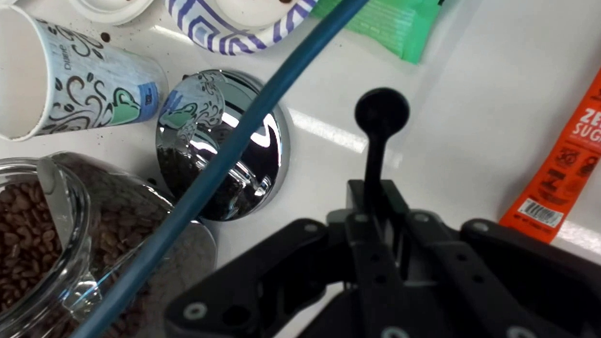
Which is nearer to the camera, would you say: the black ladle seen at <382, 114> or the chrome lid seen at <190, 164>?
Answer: black ladle
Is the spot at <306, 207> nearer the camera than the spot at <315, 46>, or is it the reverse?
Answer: spot at <315, 46>
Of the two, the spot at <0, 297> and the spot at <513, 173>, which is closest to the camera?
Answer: spot at <513, 173>
